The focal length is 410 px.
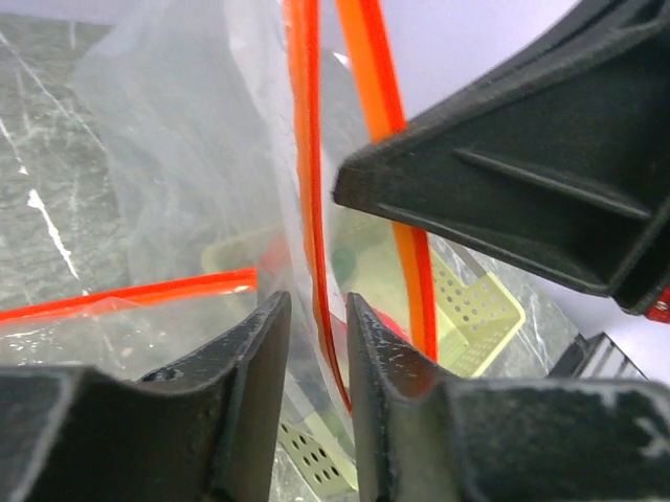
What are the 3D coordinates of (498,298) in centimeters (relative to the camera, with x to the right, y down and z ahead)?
(18.5, 5.0, 45.9)

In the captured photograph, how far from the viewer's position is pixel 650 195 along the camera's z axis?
0.098m

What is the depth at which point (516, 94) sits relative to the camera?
9.7cm

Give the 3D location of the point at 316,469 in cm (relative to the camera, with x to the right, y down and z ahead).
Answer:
(-1.3, 15.5, 29.3)

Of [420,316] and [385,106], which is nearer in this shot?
[385,106]

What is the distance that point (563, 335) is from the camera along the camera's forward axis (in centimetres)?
61.6

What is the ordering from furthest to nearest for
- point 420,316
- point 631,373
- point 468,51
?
point 468,51 > point 631,373 > point 420,316

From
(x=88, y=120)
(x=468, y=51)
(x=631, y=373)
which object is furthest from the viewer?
(x=468, y=51)

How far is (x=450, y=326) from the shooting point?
1.657ft

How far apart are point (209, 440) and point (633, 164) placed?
115mm

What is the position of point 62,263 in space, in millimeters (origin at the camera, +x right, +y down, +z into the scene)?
(-224, 8, 335)

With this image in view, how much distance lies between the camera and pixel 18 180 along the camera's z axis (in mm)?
359

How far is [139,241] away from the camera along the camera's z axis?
1.247 feet

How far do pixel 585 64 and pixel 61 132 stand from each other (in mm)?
469

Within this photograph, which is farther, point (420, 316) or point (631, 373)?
point (631, 373)

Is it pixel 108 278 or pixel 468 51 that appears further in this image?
pixel 468 51

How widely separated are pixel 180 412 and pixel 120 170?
427 mm

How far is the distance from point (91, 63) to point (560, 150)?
1.827 feet

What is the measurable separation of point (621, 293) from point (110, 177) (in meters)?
0.432

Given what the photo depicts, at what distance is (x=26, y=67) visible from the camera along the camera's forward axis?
1.443ft

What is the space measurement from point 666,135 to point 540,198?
3.0cm

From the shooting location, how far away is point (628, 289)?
10.6 centimetres

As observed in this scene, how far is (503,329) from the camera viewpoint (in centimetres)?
44.1
